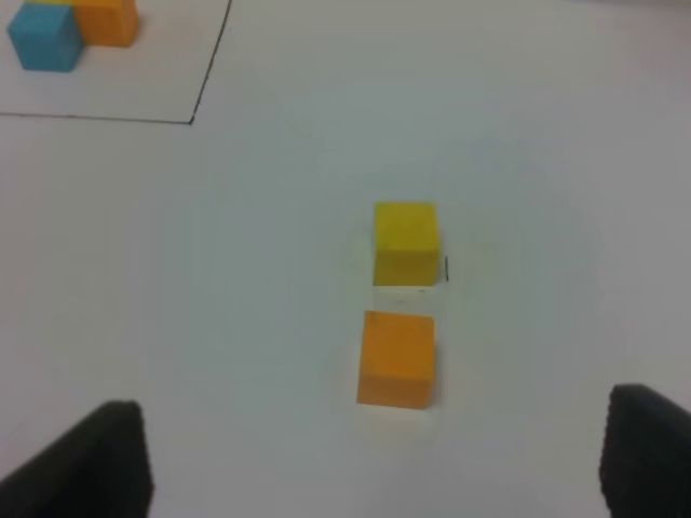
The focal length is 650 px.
Estimate depth: point [368, 176].
1) 753 mm
2) 211 mm
3) 322 mm
4) 493 mm
4
In terms of distance from the camera, does point [256, 176] exceed point [689, 466]?
1) No
2) Yes
2
Estimate depth: point [324, 177].
1) 492 mm
2) 234 mm
3) 1037 mm
4) 2185 mm
1
